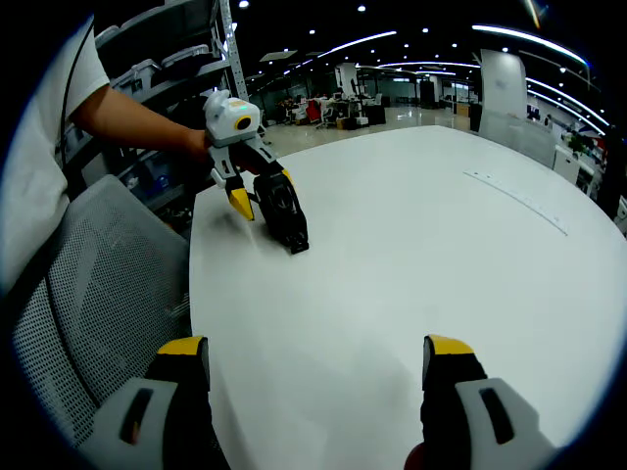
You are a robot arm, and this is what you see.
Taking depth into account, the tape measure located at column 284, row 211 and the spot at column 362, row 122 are 4.778 m apart.
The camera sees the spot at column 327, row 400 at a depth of 0.126 m.
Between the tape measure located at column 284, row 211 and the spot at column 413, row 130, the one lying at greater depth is the spot at column 413, row 130.
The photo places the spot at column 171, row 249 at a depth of 0.285 m.
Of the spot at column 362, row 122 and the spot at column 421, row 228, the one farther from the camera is the spot at column 362, row 122.
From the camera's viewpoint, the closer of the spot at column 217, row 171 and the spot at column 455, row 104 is the spot at column 217, row 171.
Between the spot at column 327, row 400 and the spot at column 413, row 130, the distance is 0.950 m.
